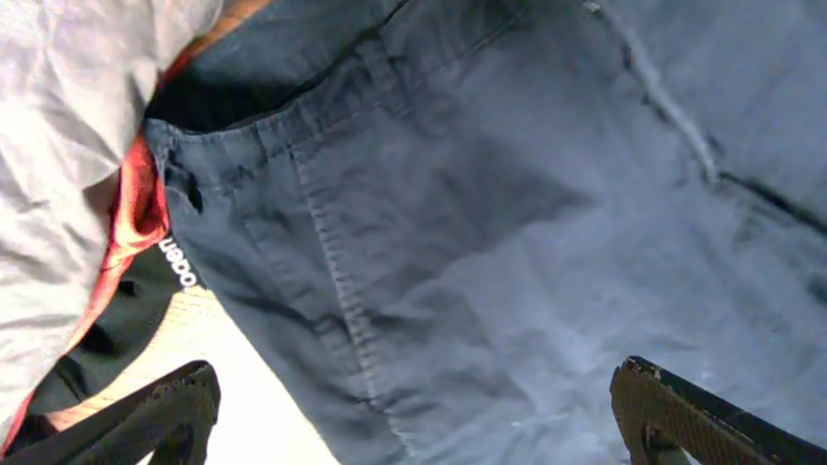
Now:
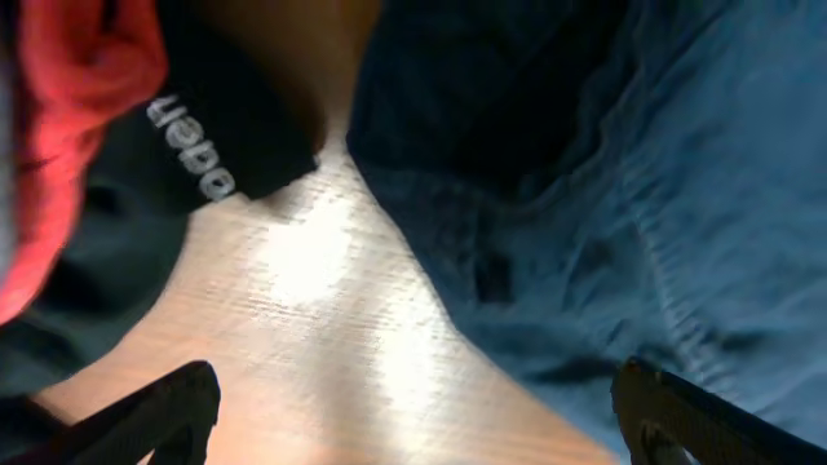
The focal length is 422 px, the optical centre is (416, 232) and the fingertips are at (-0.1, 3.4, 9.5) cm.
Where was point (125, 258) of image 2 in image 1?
[130, 323]
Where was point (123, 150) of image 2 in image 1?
[141, 262]
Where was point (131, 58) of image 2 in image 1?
[154, 226]
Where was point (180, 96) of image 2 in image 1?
[173, 239]
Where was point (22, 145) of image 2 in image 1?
[104, 261]
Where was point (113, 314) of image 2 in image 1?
[116, 358]
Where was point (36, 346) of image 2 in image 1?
[68, 377]
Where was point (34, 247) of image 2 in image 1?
[91, 312]
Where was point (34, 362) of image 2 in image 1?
[64, 387]
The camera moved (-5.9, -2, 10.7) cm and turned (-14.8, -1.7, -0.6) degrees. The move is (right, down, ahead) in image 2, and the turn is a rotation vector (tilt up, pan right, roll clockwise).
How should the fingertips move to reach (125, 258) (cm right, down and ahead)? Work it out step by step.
Same point in image 1: (130, 323)
Lens distortion: small
With the camera's turn undone = (130, 323) rotated by (14.8, 1.7, 0.6) degrees = (153, 209)
Shift in y = 209 − 258 = -49 px
Pixels from centre = 209 − 232 = -23 px
Depth = (focal length × move down − pixels from centre × move ahead) ÷ shift = (422 × (-2) − (-23) × 10.7) ÷ (-49) = (-844 − (-246.1)) ÷ (-49) = -597.9 ÷ (-49) = 12.2 cm
Right of the camera = (x − centre x) × depth ÷ focal length = (125 − 416) × 12.2 ÷ 422 = -8.4 cm
Down from the camera = (y − centre y) × depth ÷ focal length = (258 − 232) × 12.2 ÷ 422 = 0.8 cm
From the fingertips = (right, down, depth) − fingertips = (-8.4, 0.8, 12.2) − (-0.1, 3.4, 9.5) = (-8.3, -2.6, 2.7) cm
Between the fingers? no
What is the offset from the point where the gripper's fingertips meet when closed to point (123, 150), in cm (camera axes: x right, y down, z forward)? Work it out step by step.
Same point in image 1: (141, 262)
Lens distortion: small, but the point shifts too little to triangulate reliably
Depth ≈ 9.8 cm
Right of the camera = (x − centre x) × depth ÷ focal length = (123 − 416) × 9.8 ÷ 422 = -6.8 cm
Down from the camera = (y − centre y) × depth ÷ focal length = (150 − 232) × 9.8 ÷ 422 = -1.9 cm
From the fingertips = (right, down, depth) − fingertips = (-6.8, -1.9, 9.8) − (-0.1, 3.4, 9.5) = (-6.7, -5.3, 0.3) cm
Between the fingers? no
